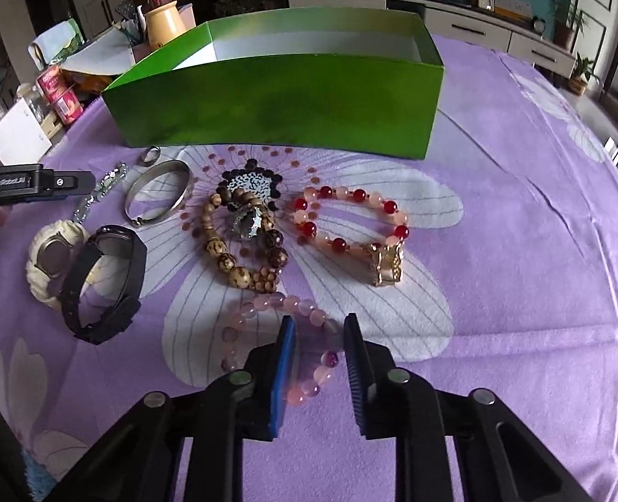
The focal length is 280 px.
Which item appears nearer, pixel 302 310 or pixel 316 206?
pixel 302 310

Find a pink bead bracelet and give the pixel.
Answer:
(277, 316)

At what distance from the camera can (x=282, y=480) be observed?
0.092m

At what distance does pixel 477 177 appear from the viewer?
0.568ft

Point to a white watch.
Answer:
[54,255]

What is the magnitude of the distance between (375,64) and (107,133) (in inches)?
12.91

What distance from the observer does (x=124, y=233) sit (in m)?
0.144

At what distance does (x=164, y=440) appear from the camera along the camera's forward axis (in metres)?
0.053

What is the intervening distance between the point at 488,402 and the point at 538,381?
8.4cm

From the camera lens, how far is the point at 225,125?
19.5 centimetres

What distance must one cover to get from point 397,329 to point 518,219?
0.118 metres

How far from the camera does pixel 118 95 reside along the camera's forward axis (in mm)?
176

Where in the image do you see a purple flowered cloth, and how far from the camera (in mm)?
(530, 251), 138 mm

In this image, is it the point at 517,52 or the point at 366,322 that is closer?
the point at 366,322

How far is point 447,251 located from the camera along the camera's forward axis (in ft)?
0.475

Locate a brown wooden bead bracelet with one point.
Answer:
(241, 247)

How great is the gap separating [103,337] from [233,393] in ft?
0.365

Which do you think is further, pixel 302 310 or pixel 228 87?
pixel 228 87

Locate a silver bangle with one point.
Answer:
(157, 196)

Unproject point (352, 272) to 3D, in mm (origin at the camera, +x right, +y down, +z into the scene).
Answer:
(23, 11, 145)

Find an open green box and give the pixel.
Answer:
(277, 105)

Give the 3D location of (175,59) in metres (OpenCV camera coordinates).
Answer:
(-0.162, -0.227, 0.253)

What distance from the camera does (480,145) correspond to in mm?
193
